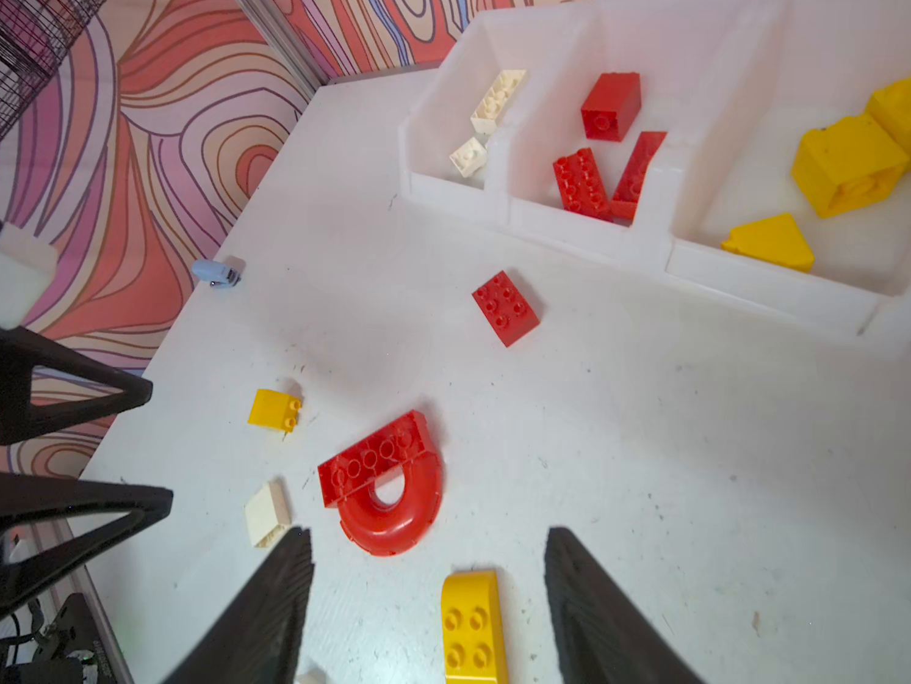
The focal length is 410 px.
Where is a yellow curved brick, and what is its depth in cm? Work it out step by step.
Pixel: (473, 629)
Opposite edges: (442, 630), (503, 626)
Span in the image = √((503 - 442)² + (630 - 626)²) = 61 px
True span ≈ 3.6 cm
Depth = focal length · true span / span in the image = 410 · 3.6 / 61 = 24.2 cm
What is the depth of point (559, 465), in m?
0.274
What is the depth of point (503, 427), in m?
0.305
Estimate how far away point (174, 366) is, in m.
0.562
